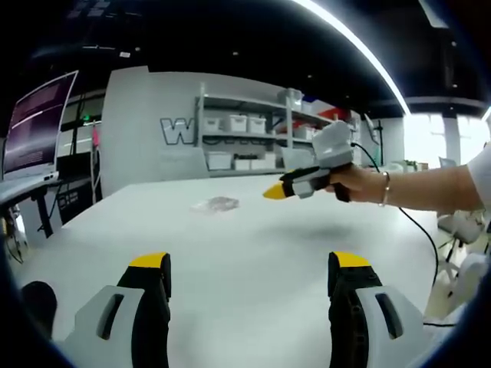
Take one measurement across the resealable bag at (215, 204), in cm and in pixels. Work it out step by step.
Real size ~ 13.9 cm
Edge pixels: (192, 209), (239, 200)
Apparent size = sqrt((239 - 192)**2 + (209 - 200)**2) = 48 px
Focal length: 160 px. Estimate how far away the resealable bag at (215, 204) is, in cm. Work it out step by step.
Distance from the camera = focal length * real size / apparent size = 160 * 13.9 / 48 = 46.3 cm
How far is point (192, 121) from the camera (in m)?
2.680
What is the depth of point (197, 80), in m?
2.551
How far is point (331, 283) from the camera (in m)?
0.081
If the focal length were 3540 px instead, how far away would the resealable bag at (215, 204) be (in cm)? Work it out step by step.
Distance from the camera = focal length * real size / apparent size = 3540 * 13.9 / 48 = 1025.1 cm
